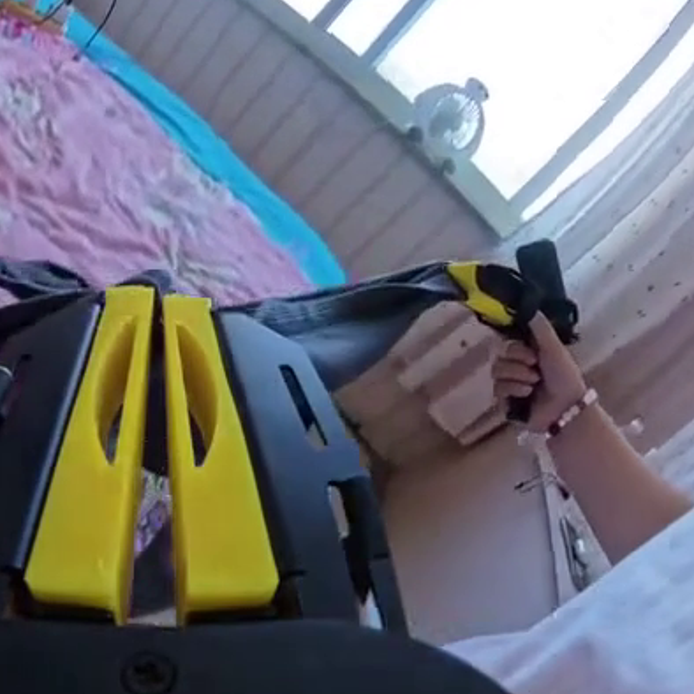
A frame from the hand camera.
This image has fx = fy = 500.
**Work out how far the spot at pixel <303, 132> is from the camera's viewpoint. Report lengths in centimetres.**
I'd say 216.1cm.

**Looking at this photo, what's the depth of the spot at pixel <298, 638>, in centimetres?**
Estimated at 5.7cm.

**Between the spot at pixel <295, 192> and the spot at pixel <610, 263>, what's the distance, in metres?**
Around 1.428m, point to point.

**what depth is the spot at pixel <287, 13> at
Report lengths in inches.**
The camera is 82.8in from the spot at pixel <287, 13>.

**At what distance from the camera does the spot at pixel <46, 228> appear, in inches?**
It's about 25.7in away.

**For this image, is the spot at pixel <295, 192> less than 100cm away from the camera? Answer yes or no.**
no

